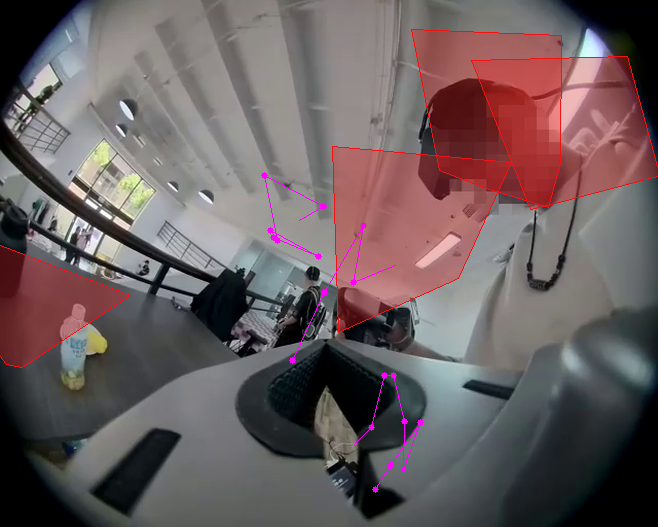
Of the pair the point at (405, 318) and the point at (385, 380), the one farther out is the point at (405, 318).
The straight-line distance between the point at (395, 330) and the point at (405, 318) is 28 mm.
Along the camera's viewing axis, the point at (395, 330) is 242 mm out.
